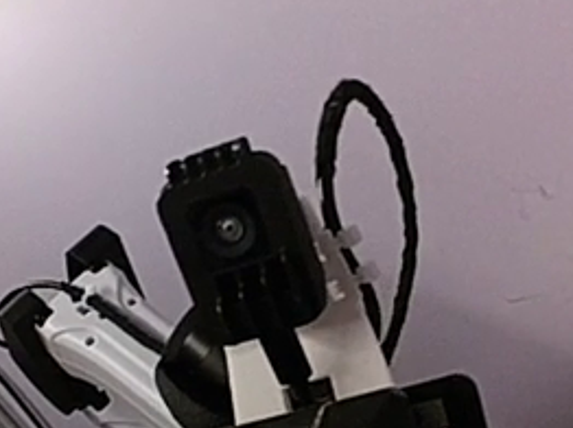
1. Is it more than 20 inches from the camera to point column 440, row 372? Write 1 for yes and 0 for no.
1
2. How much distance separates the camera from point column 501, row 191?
27.5 inches.
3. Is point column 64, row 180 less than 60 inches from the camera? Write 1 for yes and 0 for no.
1
